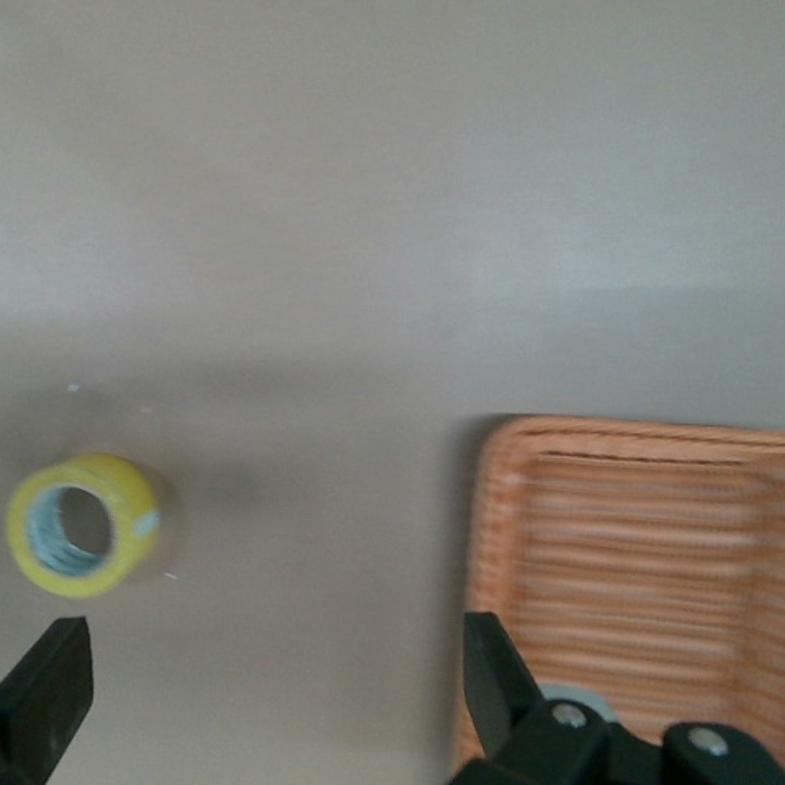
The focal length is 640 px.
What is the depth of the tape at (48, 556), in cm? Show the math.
Physical span ≈ 11.6 cm
Edges: (11, 553), (154, 501)
Span in the image = √((154 - 11)² + (553 - 501)²) = 152 px
Distance = focal length × physical span / span in the image = 640 × 11.6 / 152 = 48.8 cm
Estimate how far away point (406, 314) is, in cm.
48.5
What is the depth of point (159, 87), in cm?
48.8
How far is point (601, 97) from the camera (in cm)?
45.0
